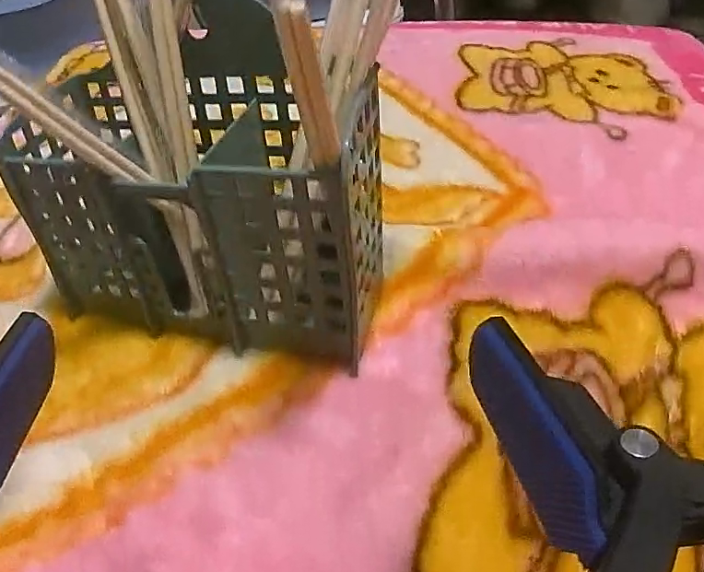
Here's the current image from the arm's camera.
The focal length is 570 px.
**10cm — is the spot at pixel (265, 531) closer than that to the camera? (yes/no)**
No

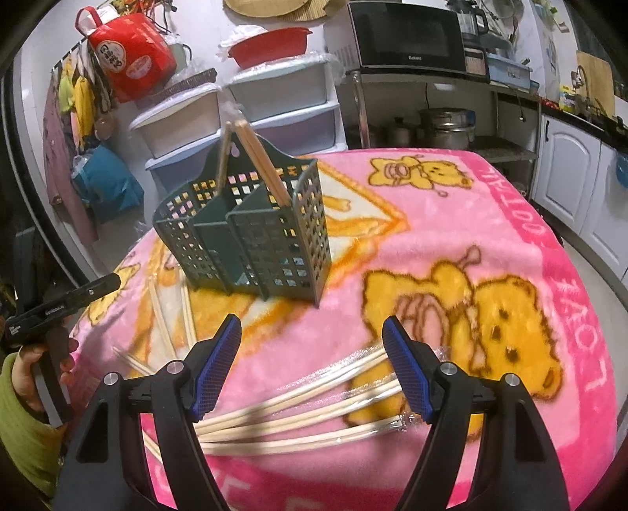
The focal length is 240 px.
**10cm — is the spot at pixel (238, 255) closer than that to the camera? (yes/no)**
No

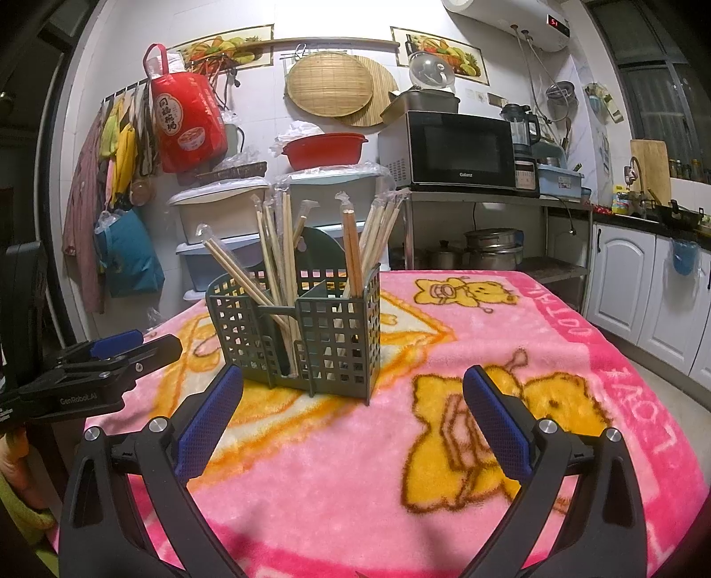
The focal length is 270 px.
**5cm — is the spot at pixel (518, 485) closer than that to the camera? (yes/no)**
No

